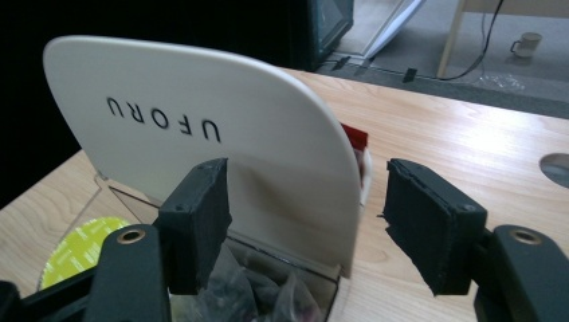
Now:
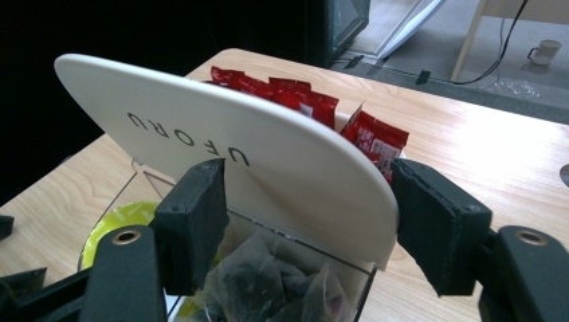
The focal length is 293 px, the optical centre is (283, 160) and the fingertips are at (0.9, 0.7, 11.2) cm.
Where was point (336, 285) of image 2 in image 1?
[306, 294]
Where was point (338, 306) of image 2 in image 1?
[310, 316]
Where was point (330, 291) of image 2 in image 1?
[302, 301]
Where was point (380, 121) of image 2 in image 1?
[348, 124]
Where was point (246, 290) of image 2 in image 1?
[216, 304]
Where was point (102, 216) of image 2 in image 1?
[64, 236]
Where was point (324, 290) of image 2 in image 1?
[292, 300]
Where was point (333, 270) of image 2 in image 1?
[302, 279]
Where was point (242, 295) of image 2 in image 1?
[212, 310]
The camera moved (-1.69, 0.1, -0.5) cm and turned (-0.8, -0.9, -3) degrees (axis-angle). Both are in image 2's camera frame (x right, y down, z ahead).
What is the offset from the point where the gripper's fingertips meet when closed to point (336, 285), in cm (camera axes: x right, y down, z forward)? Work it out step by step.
Same point in image 1: (306, 294)
Lens distortion: small
Corrected for the turn = (306, 294) rotated by (0.8, 0.9, 3) degrees = (304, 290)
Disparity in x = 304 - 336 = -32 px
Pixels from centre = 304 - 283 = 21 px
Depth = (focal length * move right - pixels from centre * move ahead) / disparity = (293 * (-1.69) - 21 * (-0.5)) / (-32) = (-495.17 - (-10.5)) / (-32) = -484.67 / (-32) = 15.1 cm
Right of the camera = (x - centre x) * depth / focal length = (336 - 283) * 15.1 / 293 = 2.7 cm
Down from the camera = (y - centre y) * depth / focal length = (285 - 160) * 15.1 / 293 = 6.4 cm
Offset = (right, down, depth) - fingertips = (2.7, 6.4, 15.1) - (0.9, 0.7, 11.2) = (1.8, 5.7, 3.9) cm
Between the fingers? no
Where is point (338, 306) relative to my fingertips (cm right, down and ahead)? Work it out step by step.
Same point in image 1: (310, 316)
Lens distortion: small
Corrected for the turn = (310, 316) rotated by (0.8, 0.9, 3) degrees = (306, 312)
Disparity in x = 306 - 338 = -32 px
Pixels from centre = 306 - 283 = 23 px
Depth = (focal length * move right - pixels from centre * move ahead) / disparity = (293 * (-1.69) - 23 * (-0.5)) / (-32) = (-495.17 - (-11.5)) / (-32) = -483.67 / (-32) = 15.1 cm
Right of the camera = (x - centre x) * depth / focal length = (338 - 283) * 15.1 / 293 = 2.8 cm
Down from the camera = (y - centre y) * depth / focal length = (306 - 160) * 15.1 / 293 = 7.5 cm
Offset = (right, down, depth) - fingertips = (2.8, 7.5, 15.1) - (0.9, 0.7, 11.2) = (1.9, 6.8, 3.9) cm
Between the fingers? no
